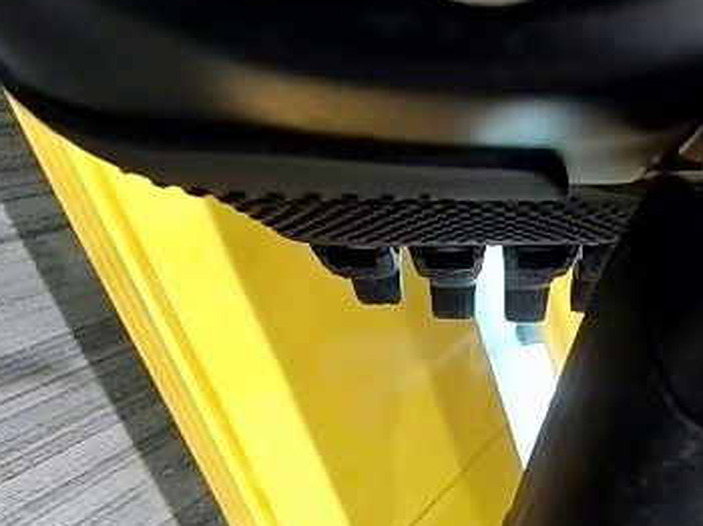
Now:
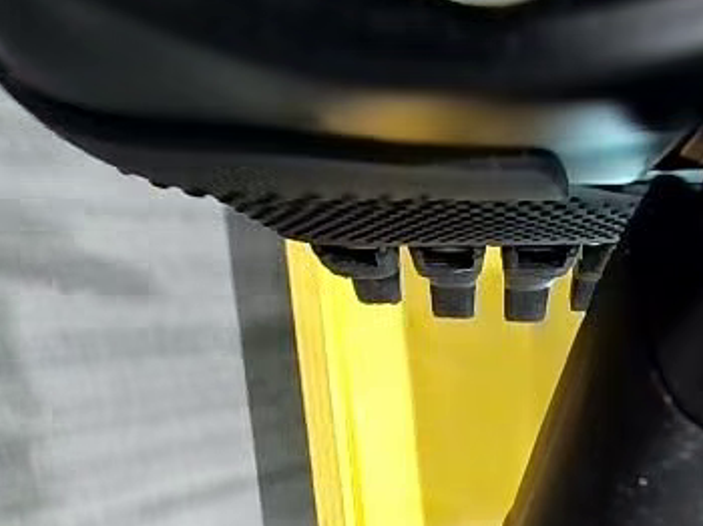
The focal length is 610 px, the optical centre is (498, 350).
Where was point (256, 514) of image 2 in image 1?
[30, 286]
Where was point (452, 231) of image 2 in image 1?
on the gripper
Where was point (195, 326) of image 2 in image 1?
out of view
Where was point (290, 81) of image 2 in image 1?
on the gripper
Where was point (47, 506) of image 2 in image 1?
out of view
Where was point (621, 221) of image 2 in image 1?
on the gripper
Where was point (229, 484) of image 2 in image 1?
out of view
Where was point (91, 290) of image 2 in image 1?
out of view
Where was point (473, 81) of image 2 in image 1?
on the gripper
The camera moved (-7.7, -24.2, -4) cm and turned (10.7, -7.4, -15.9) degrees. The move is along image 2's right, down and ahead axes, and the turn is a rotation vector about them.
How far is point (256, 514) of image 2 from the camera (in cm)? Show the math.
Same point in image 1: (30, 286)
Lens distortion: small
With the camera's turn undone = (30, 286) rotated by (-10.7, 7.4, 15.9) degrees = (167, 296)
Shift in y = 296 - 514 = -218 px
Pixels from centre = 296 - 350 = -54 px
Depth = (focal length * move down - pixels from centre * move ahead) / shift = (610 * (-24.2) - (-54) * (-4)) / (-218) = (-14762 - 216) / (-218) = -14978 / (-218) = 68.7 cm
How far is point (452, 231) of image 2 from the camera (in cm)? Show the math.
Same point in image 1: it moves with the camera, so can't triangulate
Depth ~ 9.2 cm
